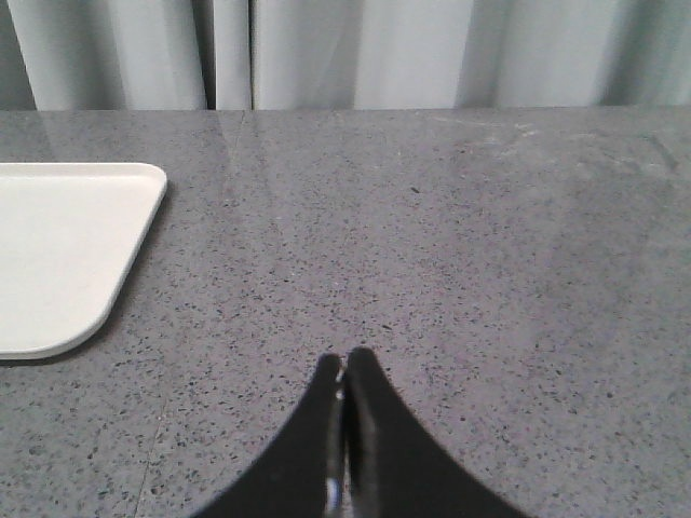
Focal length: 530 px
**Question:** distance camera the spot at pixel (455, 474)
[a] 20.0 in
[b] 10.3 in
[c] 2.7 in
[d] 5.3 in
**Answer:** [c] 2.7 in

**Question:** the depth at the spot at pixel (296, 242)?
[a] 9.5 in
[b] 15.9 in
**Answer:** [b] 15.9 in

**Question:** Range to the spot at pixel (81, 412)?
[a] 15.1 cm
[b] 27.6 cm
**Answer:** [b] 27.6 cm

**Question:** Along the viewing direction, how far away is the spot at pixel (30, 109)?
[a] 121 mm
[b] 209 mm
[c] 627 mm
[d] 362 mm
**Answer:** [c] 627 mm

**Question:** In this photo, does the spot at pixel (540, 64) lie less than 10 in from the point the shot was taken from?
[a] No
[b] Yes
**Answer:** [a] No

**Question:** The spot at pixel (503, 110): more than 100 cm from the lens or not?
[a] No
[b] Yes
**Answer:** [a] No

